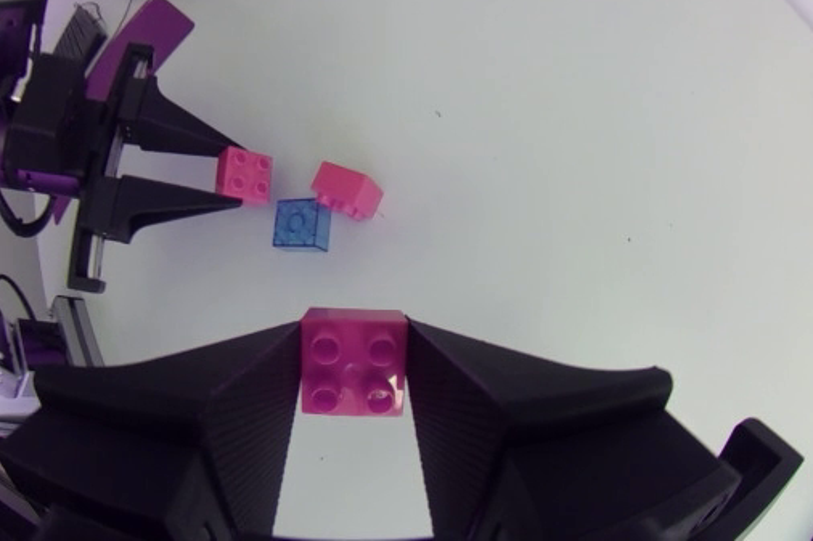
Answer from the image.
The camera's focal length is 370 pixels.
Question: Which is further into the scene, the translucent blue brick @ 302,217 or the pink brick @ 352,339?
Answer: translucent blue brick

Question: How wide is the translucent blue brick @ 302,217 from the gripper's point of view (mm)? Digits only.
Answer: 36

Question: Roughly how far is the translucent blue brick @ 302,217 from the pink brick @ 352,339 in the actual scene (mm)? Digits only.
Answer: 136

